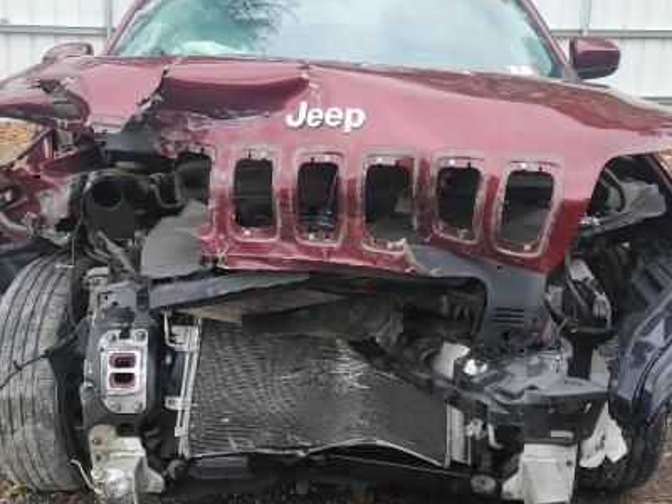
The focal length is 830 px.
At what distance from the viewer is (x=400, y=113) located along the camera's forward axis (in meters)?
2.17

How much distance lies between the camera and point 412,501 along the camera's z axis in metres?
2.86

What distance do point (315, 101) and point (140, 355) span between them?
2.75 feet

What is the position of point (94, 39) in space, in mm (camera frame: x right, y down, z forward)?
(-3091, -2717, 10699)

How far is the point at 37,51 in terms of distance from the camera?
1084 cm

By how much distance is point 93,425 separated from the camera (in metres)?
2.29

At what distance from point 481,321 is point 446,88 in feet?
2.16

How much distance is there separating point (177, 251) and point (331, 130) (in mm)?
581

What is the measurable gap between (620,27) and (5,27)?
26.6 feet

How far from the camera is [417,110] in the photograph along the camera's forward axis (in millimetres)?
2177

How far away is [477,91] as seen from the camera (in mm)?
2336

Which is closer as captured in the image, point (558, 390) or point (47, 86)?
point (558, 390)

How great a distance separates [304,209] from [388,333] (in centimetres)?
45

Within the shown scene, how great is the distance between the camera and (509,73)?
10.8 ft

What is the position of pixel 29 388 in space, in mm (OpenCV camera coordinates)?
(-944, 421, 2514)

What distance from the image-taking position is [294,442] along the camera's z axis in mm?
2359

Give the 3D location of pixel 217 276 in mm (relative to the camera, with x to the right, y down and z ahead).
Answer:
(-318, 66, 2213)

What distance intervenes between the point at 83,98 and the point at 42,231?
2.36ft

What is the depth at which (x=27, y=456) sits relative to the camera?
8.50ft

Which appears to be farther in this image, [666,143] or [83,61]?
[83,61]
